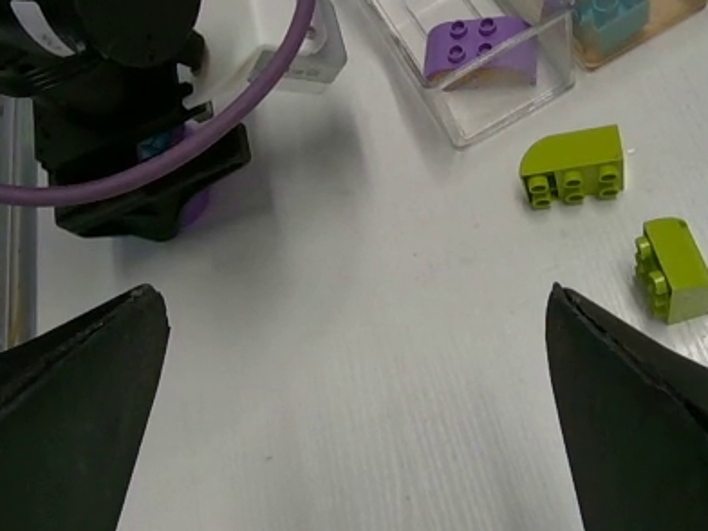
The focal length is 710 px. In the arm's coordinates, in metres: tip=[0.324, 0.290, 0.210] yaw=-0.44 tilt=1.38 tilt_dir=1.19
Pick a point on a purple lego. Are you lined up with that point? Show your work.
Purple lego: pixel (459, 42)
Going straight down, the gripper lands at: (488, 458)
Offset right in the image ≈ 0.000 m
Offset up in the image ≈ 0.213 m
Image right, in the arm's axes = (cos(yaw), sin(yaw)) = (cos(-0.44), sin(-0.44)) = (0.905, -0.426)
Image up, in the arm's axes = (-sin(yaw), cos(yaw)) = (0.426, 0.905)
Move = offset right × image right + offset up × image up = 0.000 × (0.905, -0.426) + 0.213 × (0.426, 0.905) = (0.091, 0.193) m
Goal = tip + move = (0.324, 0.290) + (0.091, 0.193) = (0.415, 0.483) m
Length of the move = √(0.091² + 0.193²) = 0.213 m
Lined up (within 0.02 m)? 0.213 ≥ 0.02, so no
